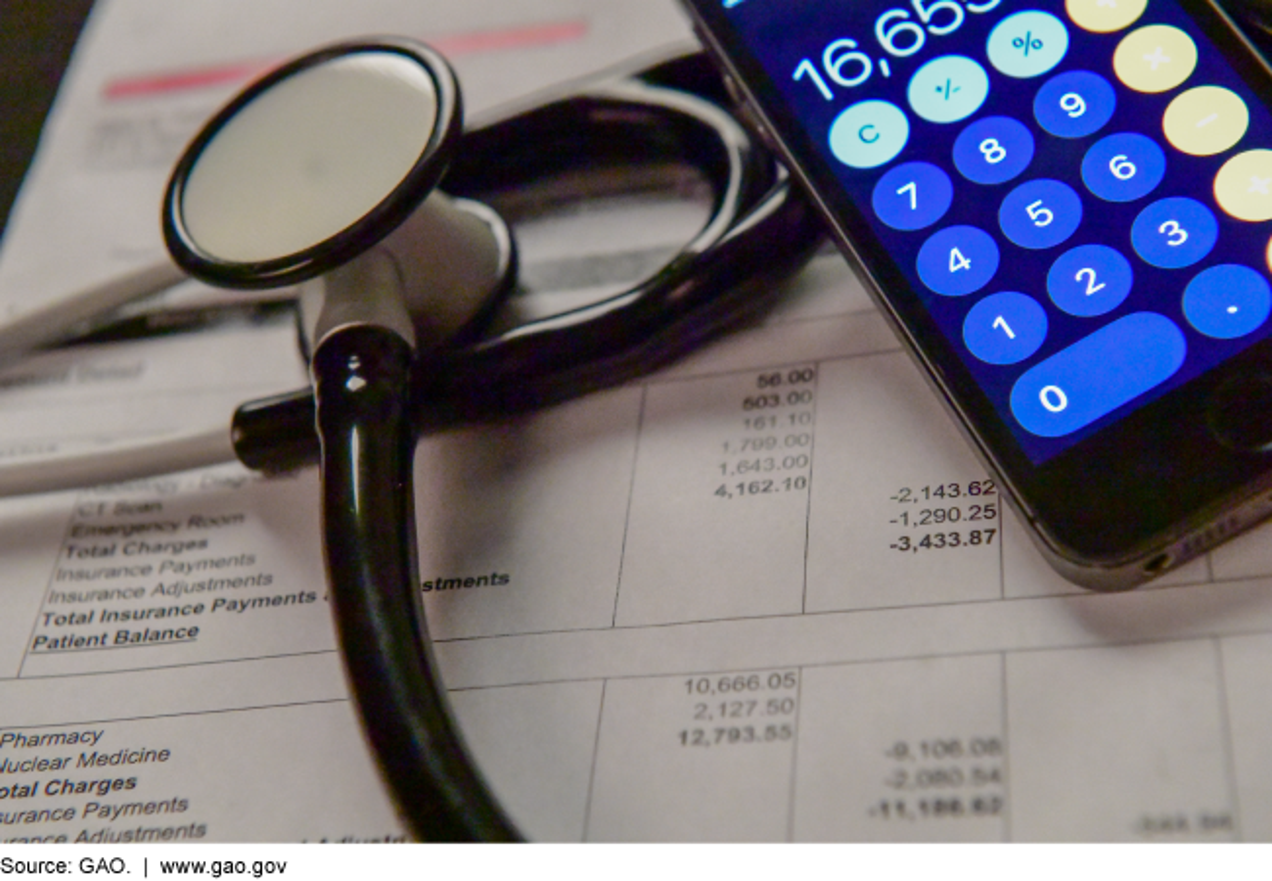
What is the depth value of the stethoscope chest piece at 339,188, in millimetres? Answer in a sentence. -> Along the camera's viewing axis, the stethoscope chest piece at 339,188 is 235 millimetres out.
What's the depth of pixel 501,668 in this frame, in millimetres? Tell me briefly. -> Along the camera's viewing axis, pixel 501,668 is 223 millimetres out.
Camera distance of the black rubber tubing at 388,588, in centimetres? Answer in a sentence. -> Relative to the camera, the black rubber tubing at 388,588 sits at a depth of 21.3 centimetres.
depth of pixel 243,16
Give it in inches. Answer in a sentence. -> The estimated depth of pixel 243,16 from the camera is 13.0 inches.
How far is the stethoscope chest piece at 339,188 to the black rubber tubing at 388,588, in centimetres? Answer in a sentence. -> A straight line from the stethoscope chest piece at 339,188 to the black rubber tubing at 388,588 would be 5.8 centimetres long.
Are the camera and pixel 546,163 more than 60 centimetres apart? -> No.
